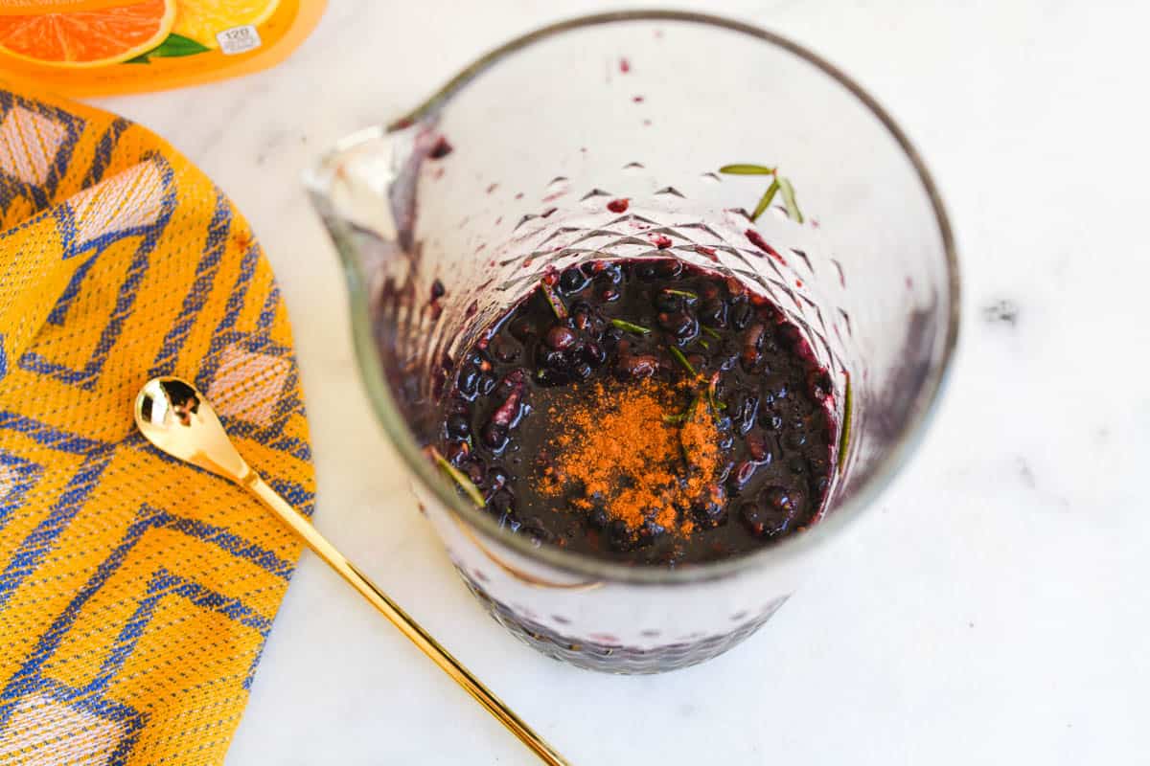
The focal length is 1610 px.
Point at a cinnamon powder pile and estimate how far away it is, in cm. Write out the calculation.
Location: (632, 455)
Endpoints: (559, 437), (715, 476)
Span in the image = sqrt((715 - 559)^2 + (476 - 437)^2) = 161 px
Actual span ≈ 3.3 cm
Distance = focal length * actual span / span in the image = 1610 * 3.3 / 161 = 33.0 cm
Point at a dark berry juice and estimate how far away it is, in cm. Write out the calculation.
Location: (643, 416)
Endpoints: (447, 403), (833, 431)
Span in the image = sqrt((833 - 447)^2 + (431 - 403)^2) = 387 px
Actual span ≈ 8.0 cm
Distance = focal length * actual span / span in the image = 1610 * 8.0 / 387 = 33.3 cm
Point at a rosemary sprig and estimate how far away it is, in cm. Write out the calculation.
Location: (845, 424)
Endpoints: (840, 473), (850, 373)
Span in the image = sqrt((850 - 840)^2 + (473 - 373)^2) = 100 px
Actual span ≈ 2.0 cm
Distance = focal length * actual span / span in the image = 1610 * 2.0 / 100 = 32.2 cm
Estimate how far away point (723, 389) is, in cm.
33.4
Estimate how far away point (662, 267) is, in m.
0.342
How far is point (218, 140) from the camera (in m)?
0.404
